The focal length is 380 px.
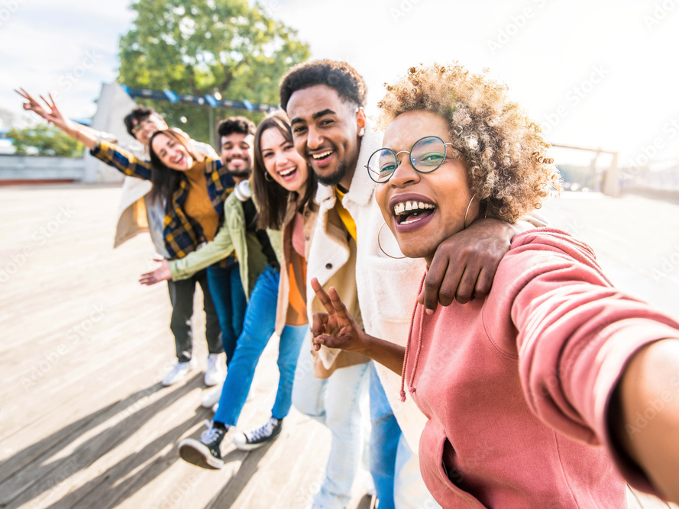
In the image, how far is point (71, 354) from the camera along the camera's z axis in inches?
131

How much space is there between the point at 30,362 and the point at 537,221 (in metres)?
3.86

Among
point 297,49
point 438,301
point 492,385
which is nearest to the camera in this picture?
point 492,385

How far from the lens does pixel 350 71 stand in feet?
6.37

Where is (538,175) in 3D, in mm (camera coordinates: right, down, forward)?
(561, -224, 1037)

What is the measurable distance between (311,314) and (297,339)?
47cm

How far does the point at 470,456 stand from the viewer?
0.86 meters

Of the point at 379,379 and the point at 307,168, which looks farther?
the point at 307,168

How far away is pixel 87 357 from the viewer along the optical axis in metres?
3.31

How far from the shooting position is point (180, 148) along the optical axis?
2795mm

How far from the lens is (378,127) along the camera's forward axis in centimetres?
144

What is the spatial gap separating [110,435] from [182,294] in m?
1.05

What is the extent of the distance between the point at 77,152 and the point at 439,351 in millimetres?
22640

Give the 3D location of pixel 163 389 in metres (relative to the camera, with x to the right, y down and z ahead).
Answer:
(-1.35, 1.04, 2.96)

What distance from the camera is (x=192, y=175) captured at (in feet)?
9.75

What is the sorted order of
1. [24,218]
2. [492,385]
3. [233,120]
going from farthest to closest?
[24,218] > [233,120] > [492,385]

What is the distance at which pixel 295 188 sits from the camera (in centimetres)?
214

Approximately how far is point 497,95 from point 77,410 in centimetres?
320

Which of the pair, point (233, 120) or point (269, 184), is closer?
point (269, 184)

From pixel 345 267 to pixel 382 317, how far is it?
1.32 ft

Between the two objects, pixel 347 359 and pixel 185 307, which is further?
pixel 185 307

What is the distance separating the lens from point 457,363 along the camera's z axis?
0.81 m

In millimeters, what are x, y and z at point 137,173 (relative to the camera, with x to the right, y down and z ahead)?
(-1568, -632, 3008)
